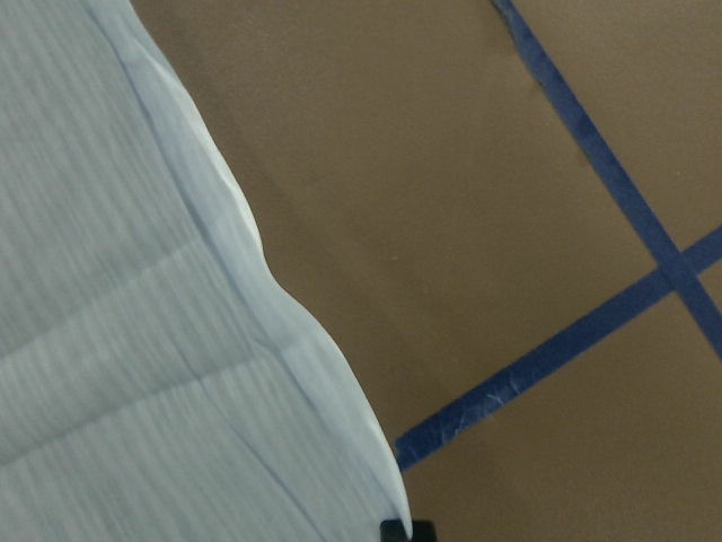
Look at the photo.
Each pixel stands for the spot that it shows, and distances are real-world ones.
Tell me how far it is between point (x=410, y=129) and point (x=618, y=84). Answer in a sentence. The straight-line distance between point (x=410, y=129) and point (x=618, y=84) is 8.4cm.
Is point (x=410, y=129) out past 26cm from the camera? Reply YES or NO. NO
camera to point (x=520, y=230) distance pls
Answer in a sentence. Point (x=520, y=230) lies at roughly 18.7cm from the camera.
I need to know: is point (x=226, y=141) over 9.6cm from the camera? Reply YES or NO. YES
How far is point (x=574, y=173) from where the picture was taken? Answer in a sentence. The z-distance from the camera to point (x=574, y=173) is 19.3cm.
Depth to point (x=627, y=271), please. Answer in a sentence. The camera is separated from point (x=627, y=271) by 18.8cm.
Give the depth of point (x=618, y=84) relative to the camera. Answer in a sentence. The camera depth at point (x=618, y=84) is 20.1cm.
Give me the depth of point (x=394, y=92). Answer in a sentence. Along the camera's viewing axis, point (x=394, y=92) is 19.2cm out.
